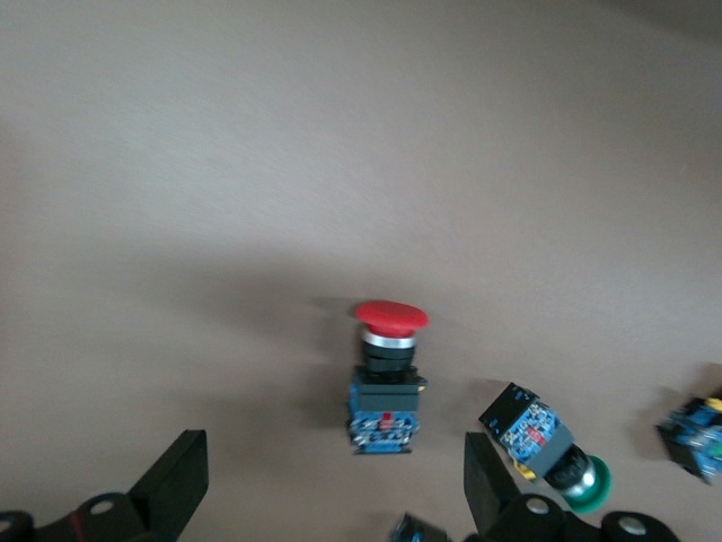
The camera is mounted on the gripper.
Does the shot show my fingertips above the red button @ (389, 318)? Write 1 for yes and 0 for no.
0.
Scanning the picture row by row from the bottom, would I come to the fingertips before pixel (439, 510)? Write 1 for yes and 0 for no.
0.
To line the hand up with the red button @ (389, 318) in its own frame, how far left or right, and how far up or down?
It's 0.024 m right and 0.033 m up in the gripper's frame.
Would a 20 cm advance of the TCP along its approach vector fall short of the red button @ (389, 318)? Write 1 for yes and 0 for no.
0
